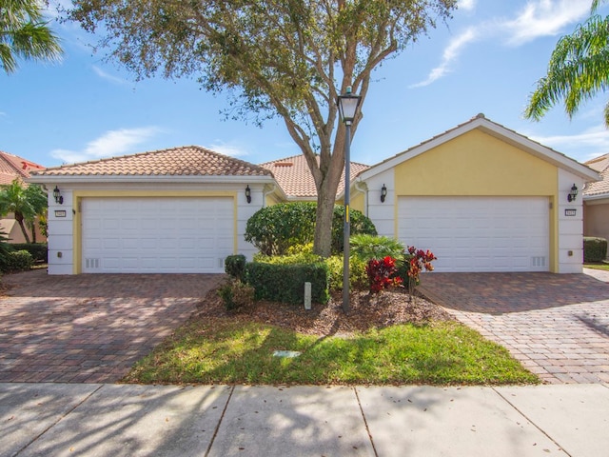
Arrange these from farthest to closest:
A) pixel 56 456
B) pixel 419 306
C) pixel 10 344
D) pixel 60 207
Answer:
pixel 60 207
pixel 419 306
pixel 10 344
pixel 56 456

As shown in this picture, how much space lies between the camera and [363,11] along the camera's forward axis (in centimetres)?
739

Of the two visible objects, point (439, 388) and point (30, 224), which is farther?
point (30, 224)

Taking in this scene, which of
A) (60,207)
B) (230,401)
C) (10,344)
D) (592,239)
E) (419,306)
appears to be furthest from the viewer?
(592,239)

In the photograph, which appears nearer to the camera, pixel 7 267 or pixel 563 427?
pixel 563 427

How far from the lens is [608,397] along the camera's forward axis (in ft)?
11.8

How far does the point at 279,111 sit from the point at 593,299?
311 inches

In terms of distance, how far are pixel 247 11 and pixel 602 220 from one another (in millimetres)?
16378

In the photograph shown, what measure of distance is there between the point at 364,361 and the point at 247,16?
7740 millimetres

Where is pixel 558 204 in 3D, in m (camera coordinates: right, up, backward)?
(7.58, 0.73, -10.81)

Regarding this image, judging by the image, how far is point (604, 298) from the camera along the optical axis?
7.70 meters

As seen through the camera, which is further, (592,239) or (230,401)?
(592,239)

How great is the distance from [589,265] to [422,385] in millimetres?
12956

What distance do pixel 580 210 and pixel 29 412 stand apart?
13.3 metres

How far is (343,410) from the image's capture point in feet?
10.9

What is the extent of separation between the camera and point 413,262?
6.76 metres

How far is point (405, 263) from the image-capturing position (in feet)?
25.4

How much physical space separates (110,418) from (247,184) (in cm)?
819

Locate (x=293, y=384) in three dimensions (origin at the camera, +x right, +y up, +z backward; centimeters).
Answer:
(-12, -165, -384)

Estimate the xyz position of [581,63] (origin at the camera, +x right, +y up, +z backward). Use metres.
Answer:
(7.25, 4.31, -9.45)

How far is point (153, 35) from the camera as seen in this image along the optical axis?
7.95 meters

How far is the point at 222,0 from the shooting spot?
25.1ft

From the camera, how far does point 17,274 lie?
11203mm
